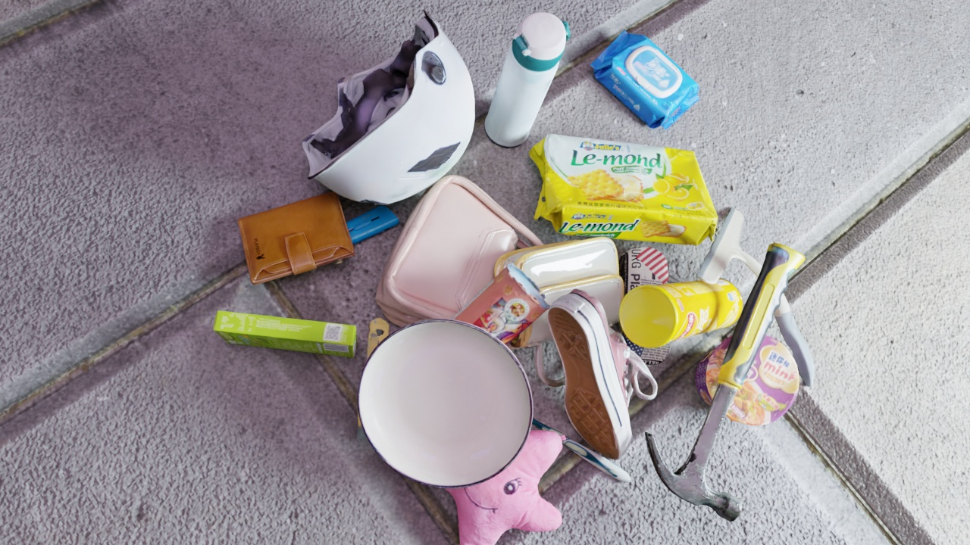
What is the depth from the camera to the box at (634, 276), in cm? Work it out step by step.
Edges: (642, 247), (651, 365)
Real size parallel to the image plane ≈ 15.9 cm
Size in pixels = √((651 − 642)² + (365 − 247)²) = 118 px
Focal length ≈ 700 px
Distance from the camera = focal length × real size / size in pixels = 700 × 15.9 / 118 = 94.3 cm
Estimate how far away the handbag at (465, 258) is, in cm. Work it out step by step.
Edges: (382, 313), (506, 210)
Real size parallel to the image plane ≈ 20.7 cm
Size in pixels = √((506 − 382)² + (313 − 210)²) = 161 px
Distance from the camera = focal length × real size / size in pixels = 700 × 20.7 / 161 = 90.0 cm
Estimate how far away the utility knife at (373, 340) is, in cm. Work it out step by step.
Edges: (380, 317), (365, 438)
Real size parallel to the image plane ≈ 15.0 cm
Size in pixels = √((380 − 365)² + (438 − 317)²) = 122 px
Distance from the camera = focal length × real size / size in pixels = 700 × 15.0 / 122 = 86.1 cm
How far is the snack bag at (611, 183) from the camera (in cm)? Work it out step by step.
Edges: (538, 198), (717, 214)
Real size parallel to the image plane ≈ 24.2 cm
Size in pixels = √((717 − 538)² + (214 − 198)²) = 180 px
Distance from the camera = focal length × real size / size in pixels = 700 × 24.2 / 180 = 94.1 cm
